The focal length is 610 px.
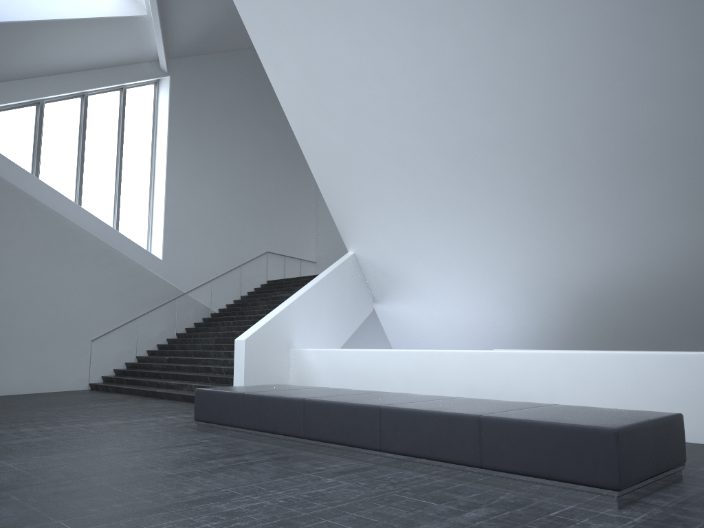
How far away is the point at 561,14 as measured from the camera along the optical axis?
794 centimetres

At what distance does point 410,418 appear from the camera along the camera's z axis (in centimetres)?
571

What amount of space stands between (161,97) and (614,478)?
18204 mm

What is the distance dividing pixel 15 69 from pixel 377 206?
909cm

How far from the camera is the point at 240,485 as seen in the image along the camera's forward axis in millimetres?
5065

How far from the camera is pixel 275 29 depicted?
1176 centimetres

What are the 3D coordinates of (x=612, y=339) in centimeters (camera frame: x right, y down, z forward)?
(535, 156, 1254)

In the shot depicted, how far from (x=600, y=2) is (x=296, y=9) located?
5.49 metres

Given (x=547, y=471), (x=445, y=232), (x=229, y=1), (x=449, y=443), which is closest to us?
(x=547, y=471)

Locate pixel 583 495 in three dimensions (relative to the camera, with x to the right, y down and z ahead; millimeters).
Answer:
(1720, 1720, 4533)

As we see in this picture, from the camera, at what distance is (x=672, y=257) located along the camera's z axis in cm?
987

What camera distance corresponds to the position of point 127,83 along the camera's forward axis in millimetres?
17843

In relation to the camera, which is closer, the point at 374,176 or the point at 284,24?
the point at 284,24

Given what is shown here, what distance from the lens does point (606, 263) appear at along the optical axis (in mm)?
10942

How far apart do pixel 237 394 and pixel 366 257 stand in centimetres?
928

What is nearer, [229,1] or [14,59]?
[14,59]

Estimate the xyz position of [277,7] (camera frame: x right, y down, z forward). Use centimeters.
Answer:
(-137, -473, 1123)

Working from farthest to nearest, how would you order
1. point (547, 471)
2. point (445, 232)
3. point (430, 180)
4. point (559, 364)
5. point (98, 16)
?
point (98, 16) > point (445, 232) > point (430, 180) > point (559, 364) > point (547, 471)

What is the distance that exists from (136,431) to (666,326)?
9265mm

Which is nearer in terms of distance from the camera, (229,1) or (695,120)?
(695,120)

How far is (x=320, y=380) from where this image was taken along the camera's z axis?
40.1 ft

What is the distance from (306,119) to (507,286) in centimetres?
574

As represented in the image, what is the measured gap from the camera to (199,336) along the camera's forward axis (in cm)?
1786
